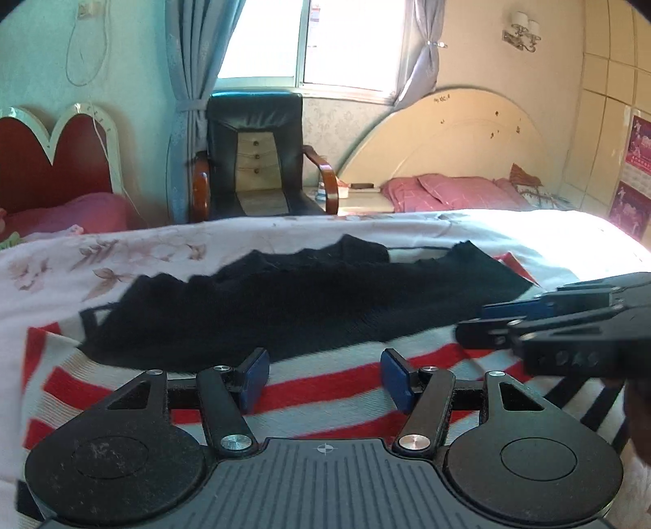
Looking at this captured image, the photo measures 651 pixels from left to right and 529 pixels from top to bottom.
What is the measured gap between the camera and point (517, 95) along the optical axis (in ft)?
4.91

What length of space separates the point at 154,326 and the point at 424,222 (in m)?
0.33

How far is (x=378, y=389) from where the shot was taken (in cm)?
16.3

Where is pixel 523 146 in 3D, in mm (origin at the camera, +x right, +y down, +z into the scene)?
(1466, -998, 1740)

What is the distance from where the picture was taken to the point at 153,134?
3.764 ft

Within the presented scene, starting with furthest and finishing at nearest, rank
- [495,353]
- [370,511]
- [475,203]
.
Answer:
1. [475,203]
2. [495,353]
3. [370,511]

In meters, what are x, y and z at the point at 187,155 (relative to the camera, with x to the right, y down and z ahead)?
(-0.596, -0.546, 1.141)

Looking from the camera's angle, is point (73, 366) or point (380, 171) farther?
point (380, 171)

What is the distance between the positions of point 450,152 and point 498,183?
0.49 metres

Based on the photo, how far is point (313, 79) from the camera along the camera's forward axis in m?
1.29

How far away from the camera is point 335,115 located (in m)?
1.40

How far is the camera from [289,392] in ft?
0.53

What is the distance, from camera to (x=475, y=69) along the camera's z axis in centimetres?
134.0

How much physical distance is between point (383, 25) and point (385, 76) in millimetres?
313

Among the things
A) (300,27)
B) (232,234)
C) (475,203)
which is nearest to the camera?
(232,234)

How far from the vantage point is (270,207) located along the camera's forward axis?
1.20 meters

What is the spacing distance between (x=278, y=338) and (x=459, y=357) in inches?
4.87

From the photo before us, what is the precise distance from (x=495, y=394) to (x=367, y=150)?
1.61m

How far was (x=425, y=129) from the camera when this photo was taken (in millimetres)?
1499

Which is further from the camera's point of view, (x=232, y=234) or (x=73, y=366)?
(x=232, y=234)

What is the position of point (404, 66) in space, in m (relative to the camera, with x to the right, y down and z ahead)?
(0.421, -1.148, 1.296)

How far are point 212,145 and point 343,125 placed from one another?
67.7 cm

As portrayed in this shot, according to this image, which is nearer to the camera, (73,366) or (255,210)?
(73,366)
